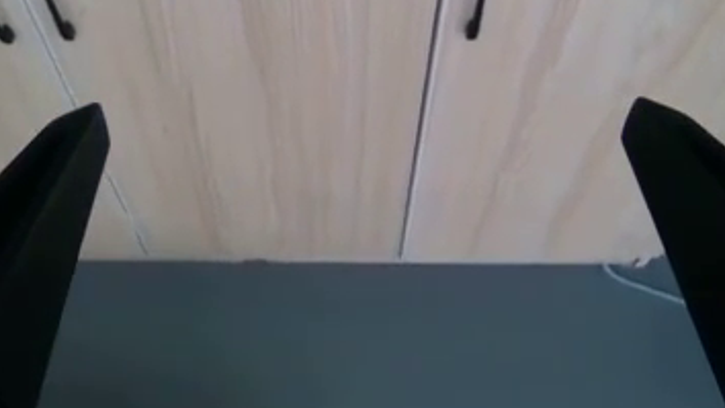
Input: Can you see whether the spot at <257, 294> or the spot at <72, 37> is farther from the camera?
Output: the spot at <257, 294>
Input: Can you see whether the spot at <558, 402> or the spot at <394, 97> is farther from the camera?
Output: the spot at <558, 402>
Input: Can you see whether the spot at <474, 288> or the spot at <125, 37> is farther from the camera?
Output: the spot at <474, 288>
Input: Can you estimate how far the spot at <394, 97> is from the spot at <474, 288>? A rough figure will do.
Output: 20 in
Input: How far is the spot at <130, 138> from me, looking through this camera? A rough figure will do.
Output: 34 in
